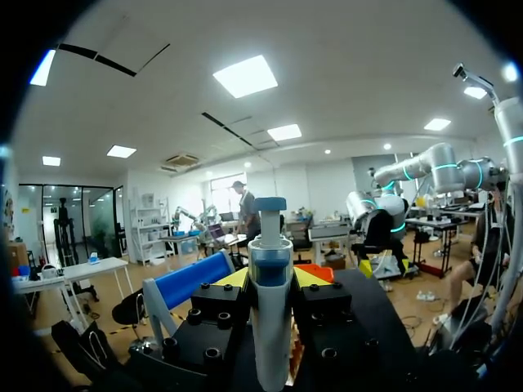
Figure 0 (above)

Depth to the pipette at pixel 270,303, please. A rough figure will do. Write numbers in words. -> nine centimetres
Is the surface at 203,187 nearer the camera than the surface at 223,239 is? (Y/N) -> N
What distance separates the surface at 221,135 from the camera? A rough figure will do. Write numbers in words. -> three hundred eleven centimetres
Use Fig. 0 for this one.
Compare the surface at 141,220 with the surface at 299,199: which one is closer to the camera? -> the surface at 141,220
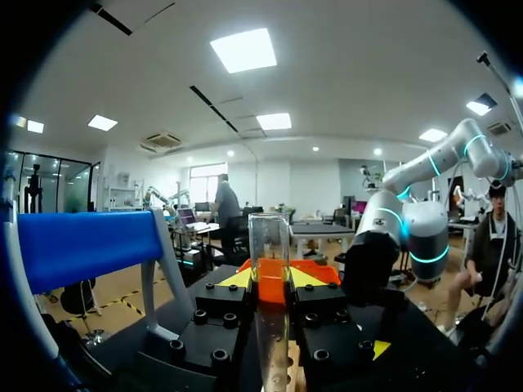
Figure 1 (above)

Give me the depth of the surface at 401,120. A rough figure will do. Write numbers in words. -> two hundred thirty-four centimetres
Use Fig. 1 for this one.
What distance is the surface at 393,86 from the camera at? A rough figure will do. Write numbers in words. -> one hundred fifty-four centimetres
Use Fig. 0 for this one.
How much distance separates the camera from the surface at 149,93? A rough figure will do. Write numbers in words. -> one hundred forty centimetres
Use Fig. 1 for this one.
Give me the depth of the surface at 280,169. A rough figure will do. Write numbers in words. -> five hundred twenty-six centimetres
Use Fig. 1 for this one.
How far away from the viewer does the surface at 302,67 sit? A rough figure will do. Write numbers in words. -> one hundred fifty-eight centimetres
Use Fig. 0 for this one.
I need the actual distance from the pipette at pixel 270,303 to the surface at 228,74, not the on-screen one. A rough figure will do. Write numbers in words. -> two hundred three centimetres
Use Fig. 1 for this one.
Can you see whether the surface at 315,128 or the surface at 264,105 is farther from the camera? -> the surface at 315,128
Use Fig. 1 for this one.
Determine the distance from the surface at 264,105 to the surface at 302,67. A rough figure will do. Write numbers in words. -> one hundred three centimetres
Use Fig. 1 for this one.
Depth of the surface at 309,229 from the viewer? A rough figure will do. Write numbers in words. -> two hundred two centimetres
